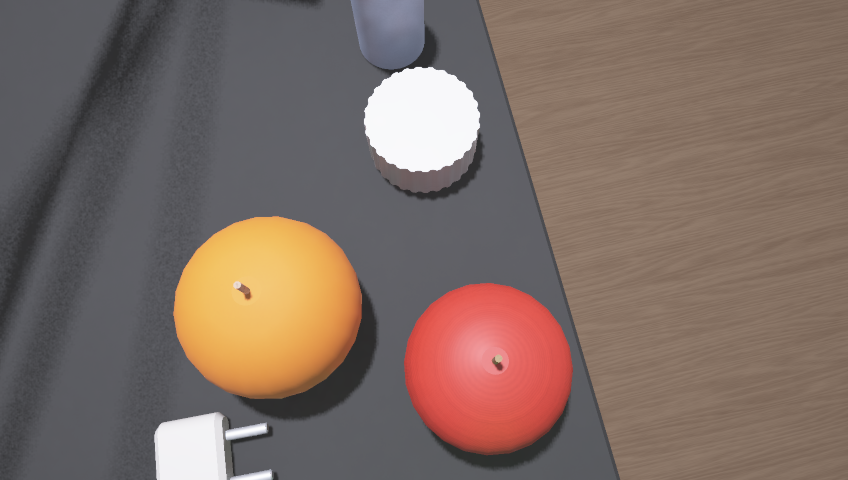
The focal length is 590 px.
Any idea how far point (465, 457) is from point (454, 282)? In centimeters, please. Approx. 7.7 centimeters.
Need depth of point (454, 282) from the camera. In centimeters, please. Approx. 27.2 centimeters.
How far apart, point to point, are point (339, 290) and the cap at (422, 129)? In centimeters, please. Approx. 8.8 centimeters.
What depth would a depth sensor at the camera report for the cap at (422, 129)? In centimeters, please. Approx. 26.4 centimeters.
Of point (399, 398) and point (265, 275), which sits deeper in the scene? Point (399, 398).
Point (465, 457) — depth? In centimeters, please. Approx. 25.1 centimeters.
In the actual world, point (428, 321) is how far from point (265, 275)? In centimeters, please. Approx. 6.2 centimeters.
